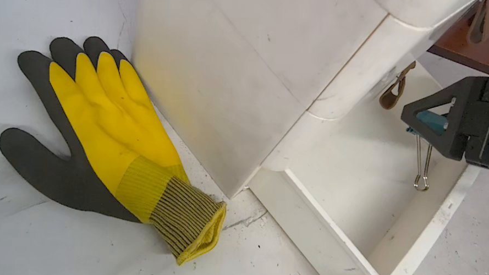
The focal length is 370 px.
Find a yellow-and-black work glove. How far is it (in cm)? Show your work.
Position in the image: (121, 177)
Edge pixels: (48, 197), (160, 122)
Span in pixels = sqrt((160 - 48)^2 + (197 - 122)^2) = 135 px
Actual span: about 11.5 cm
Distance from the camera = focal length * actual span / span in pixels = 370 * 11.5 / 135 = 31.5 cm
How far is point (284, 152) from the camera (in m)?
0.277
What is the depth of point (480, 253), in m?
0.446
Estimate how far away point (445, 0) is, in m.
0.158
